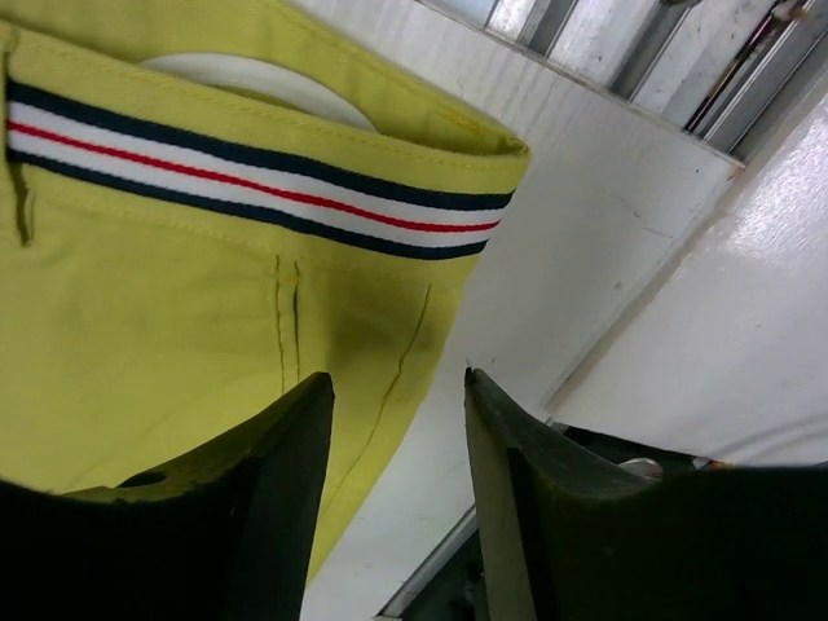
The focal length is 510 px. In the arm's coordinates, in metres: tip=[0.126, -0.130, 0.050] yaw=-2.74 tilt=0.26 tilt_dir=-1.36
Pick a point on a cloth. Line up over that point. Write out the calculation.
Cloth: at (211, 246)
Spot straight below the gripper: (396, 328)
Gap right in the picture: about -0.052 m
Gap up in the picture: about 0.034 m
Picture right, in the arm's axes = (cos(yaw), sin(yaw)) = (cos(-2.74), sin(-2.74)) = (-0.920, -0.391)
Picture up, in the arm's axes = (-sin(yaw), cos(yaw)) = (0.391, -0.920)
Move = gap right * picture right + gap up * picture up = -0.052 * (-0.920, -0.391) + 0.034 * (0.391, -0.920) = (0.061, -0.011) m
Target = tip + move = (0.126, -0.130) + (0.061, -0.011) = (0.187, -0.141) m
Distance to move = sqrt(0.061^2 + (-0.011)^2) = 0.062 m
Already lined up (within 0.02 m)? 0.062 >= 0.02, so no
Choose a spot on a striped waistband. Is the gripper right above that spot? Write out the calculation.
Striped waistband: at (67, 136)
Spot straight below the gripper: (396, 328)
Gap right in the picture: about -0.078 m
Gap up in the picture: about 0.068 m
Picture right, in the arm's axes = (cos(yaw), sin(yaw)) = (cos(-2.74), sin(-2.74)) = (-0.920, -0.391)
Picture up, in the arm's axes = (-sin(yaw), cos(yaw)) = (0.391, -0.920)
Move = gap right * picture right + gap up * picture up = -0.078 * (-0.920, -0.391) + 0.068 * (0.391, -0.920) = (0.098, -0.032) m
Target = tip + move = (0.126, -0.130) + (0.098, -0.032) = (0.224, -0.162) m
Distance to move = sqrt(0.098^2 + (-0.032)^2) = 0.103 m
Lined up (within 0.02 m)? 0.103 >= 0.02, so no
